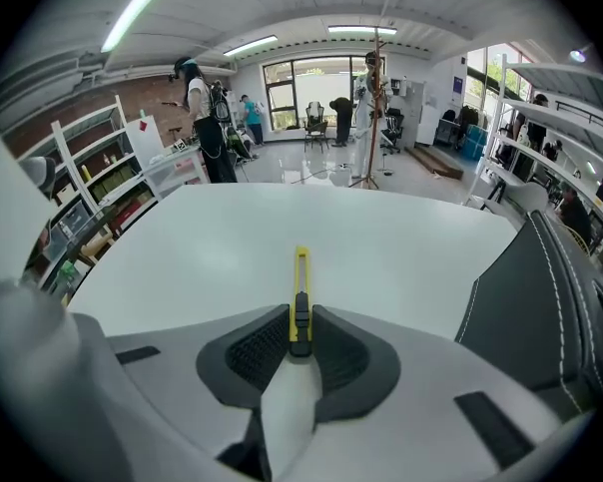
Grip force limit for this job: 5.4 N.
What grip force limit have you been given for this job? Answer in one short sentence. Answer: The grip force limit is 5.4 N.
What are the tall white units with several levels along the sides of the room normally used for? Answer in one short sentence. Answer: They are normally used for storing things.
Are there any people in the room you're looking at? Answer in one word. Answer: Yes
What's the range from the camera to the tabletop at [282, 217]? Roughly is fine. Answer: 21 cm.
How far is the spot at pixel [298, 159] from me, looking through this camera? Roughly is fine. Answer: 280 cm.
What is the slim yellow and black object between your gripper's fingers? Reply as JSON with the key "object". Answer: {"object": "utility knife"}
